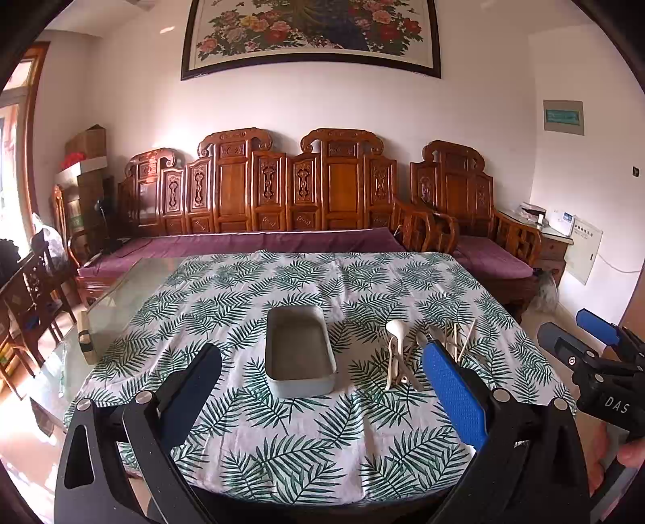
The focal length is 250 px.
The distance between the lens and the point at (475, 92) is 49.0 inches.
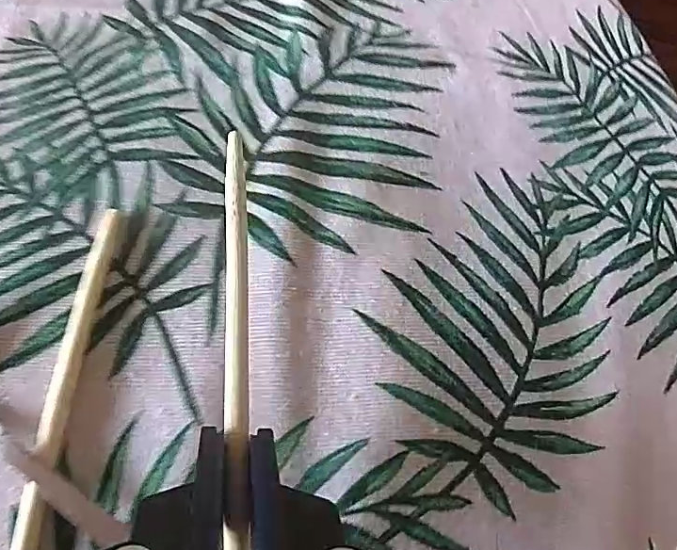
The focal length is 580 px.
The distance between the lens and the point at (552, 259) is 7.1 inches.
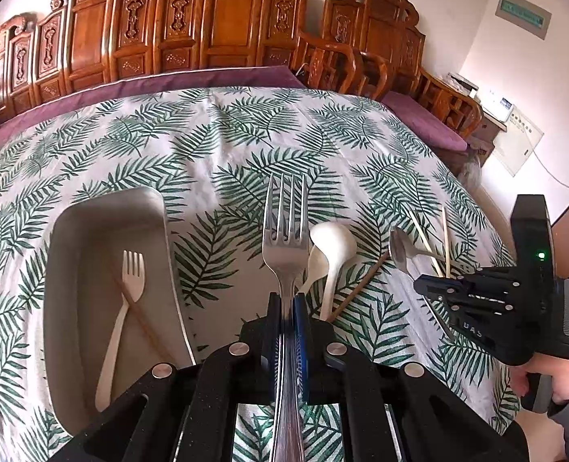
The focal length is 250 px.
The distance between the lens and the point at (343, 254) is 9.6 inches.
